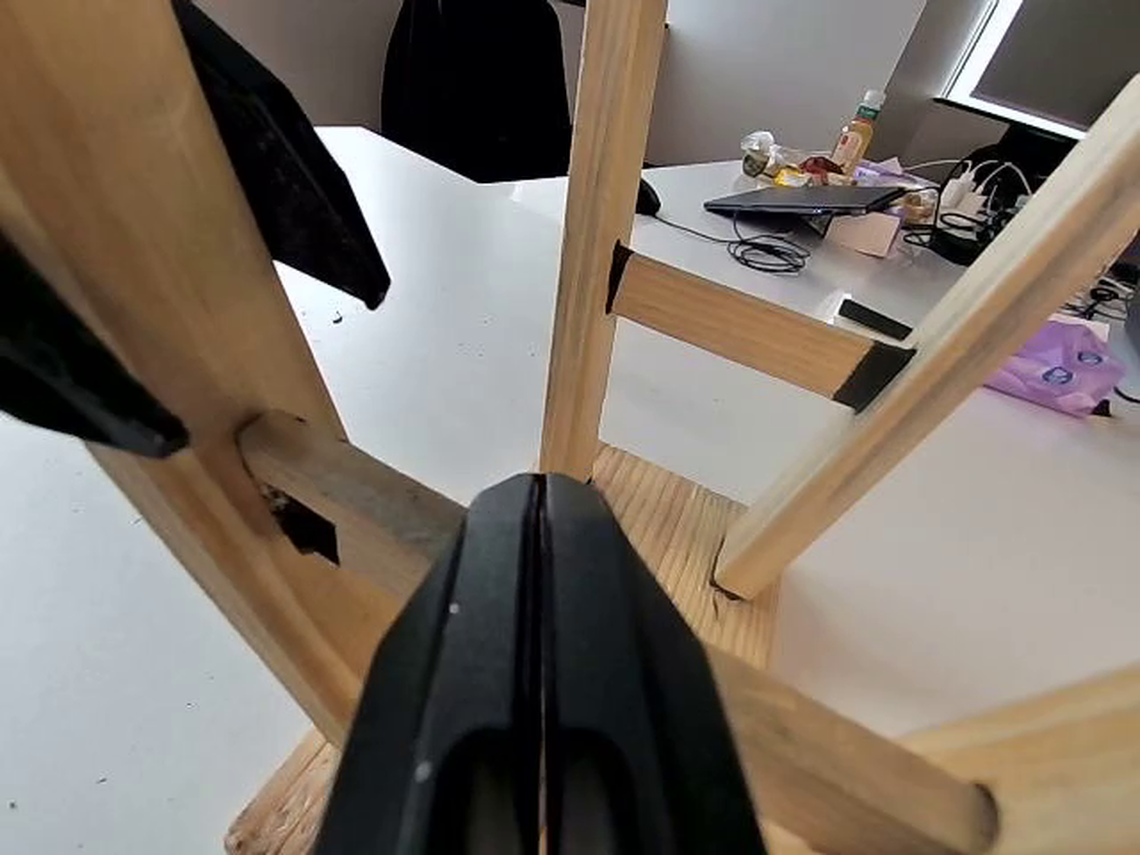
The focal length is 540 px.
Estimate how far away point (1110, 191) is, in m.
0.14
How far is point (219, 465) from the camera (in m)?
0.11
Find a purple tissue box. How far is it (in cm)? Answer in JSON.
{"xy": [1066, 373], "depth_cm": 51.6}
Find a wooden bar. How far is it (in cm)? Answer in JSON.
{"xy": [734, 325], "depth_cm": 21.0}
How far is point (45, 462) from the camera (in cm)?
25.5
